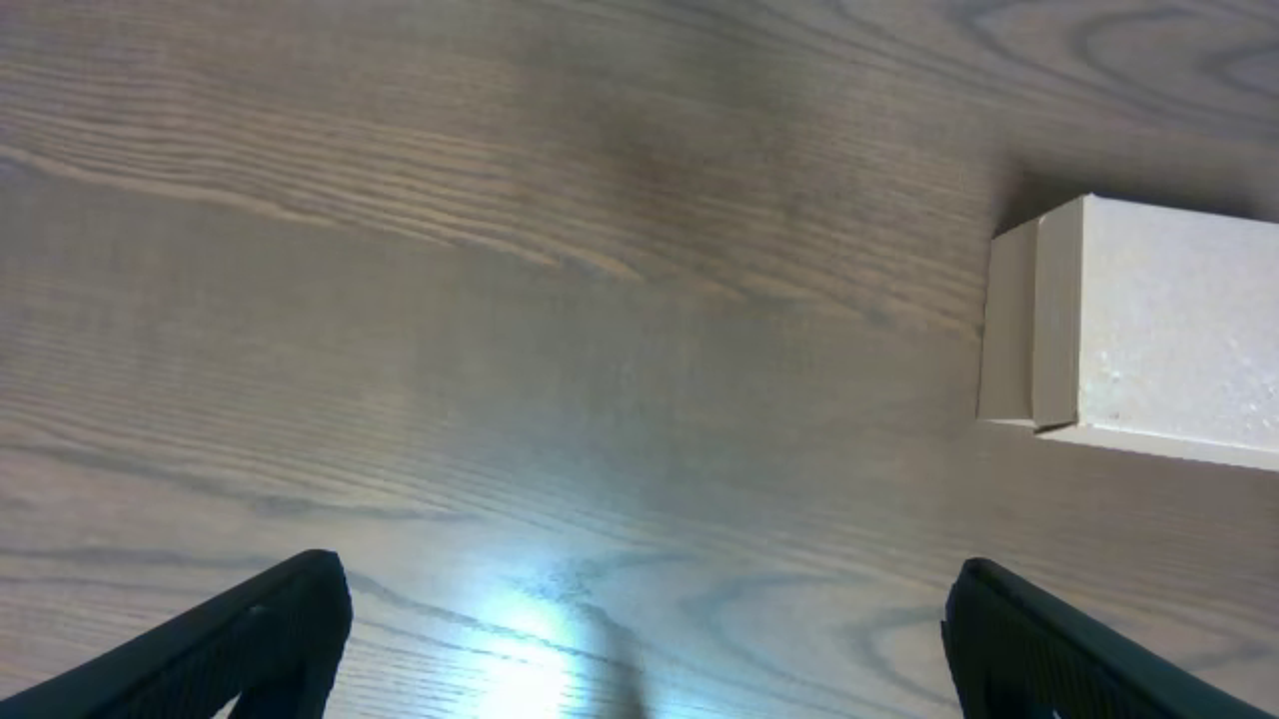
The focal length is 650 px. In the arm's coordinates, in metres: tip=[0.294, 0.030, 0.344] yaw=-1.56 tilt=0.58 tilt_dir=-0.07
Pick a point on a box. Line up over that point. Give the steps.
Box: pixel (1130, 342)
Going straight down, the gripper lands at: (615, 472)
Gap right in the image ≈ 0.288 m
Gap up in the image ≈ 0.078 m
Image right, in the arm's axes = (cos(yaw), sin(yaw)) = (cos(-1.56), sin(-1.56)) = (0.011, -1.000)
Image up, in the arm's axes = (-sin(yaw), cos(yaw)) = (1.000, 0.011)
Move = gap right × image right + gap up × image up = 0.288 × (0.011, -1.000) + 0.078 × (1.000, 0.011) = (0.081, -0.287) m
New position = tip + move = (0.294, 0.030) + (0.081, -0.287) = (0.375, -0.257) m
Length of the move = √(0.081² + (-0.287)²) = 0.298 m
Lined up already (within 0.02 m)? 0.298 ≥ 0.02, so no
